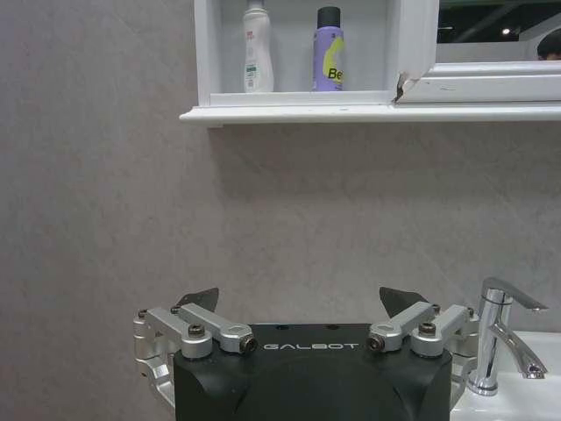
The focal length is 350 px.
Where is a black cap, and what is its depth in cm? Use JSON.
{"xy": [328, 15], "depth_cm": 49.3}
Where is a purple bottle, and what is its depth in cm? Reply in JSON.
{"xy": [328, 39], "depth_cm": 49.6}
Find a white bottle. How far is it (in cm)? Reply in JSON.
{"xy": [258, 69], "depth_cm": 51.0}
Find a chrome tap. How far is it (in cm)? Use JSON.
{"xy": [500, 294], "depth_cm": 51.8}
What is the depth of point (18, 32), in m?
0.607
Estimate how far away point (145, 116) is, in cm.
61.5
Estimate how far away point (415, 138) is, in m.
0.578
